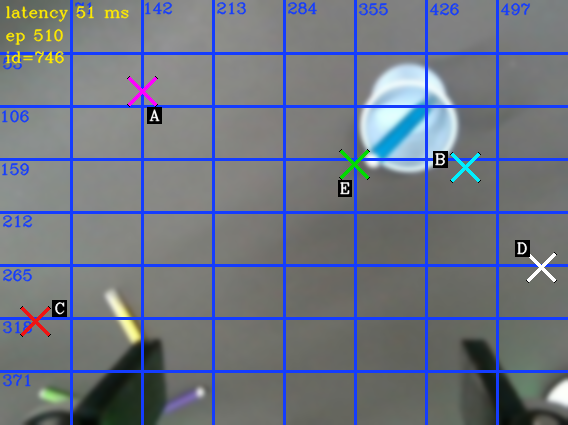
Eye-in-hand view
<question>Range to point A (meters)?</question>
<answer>0.620</answer>
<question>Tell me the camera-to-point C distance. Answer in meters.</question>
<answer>0.860</answer>
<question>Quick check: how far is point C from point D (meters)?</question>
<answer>0.765</answer>
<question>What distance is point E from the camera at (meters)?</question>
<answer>0.598</answer>
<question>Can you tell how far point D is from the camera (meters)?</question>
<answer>0.602</answer>
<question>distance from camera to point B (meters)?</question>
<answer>0.566</answer>
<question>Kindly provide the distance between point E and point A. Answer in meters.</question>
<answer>0.270</answer>
